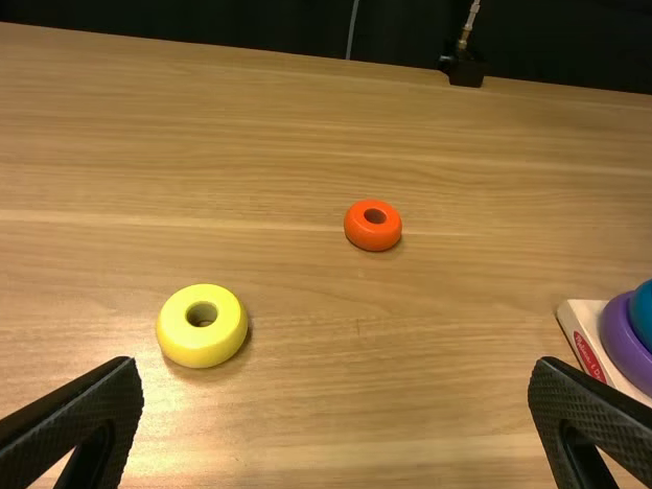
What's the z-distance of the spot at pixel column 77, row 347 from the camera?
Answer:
Close to 22.0 centimeters.
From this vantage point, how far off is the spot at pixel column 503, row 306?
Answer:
Somewhere near 28.2 centimeters.
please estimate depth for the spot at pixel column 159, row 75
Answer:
Somewhere near 45.9 centimeters.
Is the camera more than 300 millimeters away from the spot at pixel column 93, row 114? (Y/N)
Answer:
Y
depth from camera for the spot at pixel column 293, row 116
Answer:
Its depth is about 43.3 centimeters.
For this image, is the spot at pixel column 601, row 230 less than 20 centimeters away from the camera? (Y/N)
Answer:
N
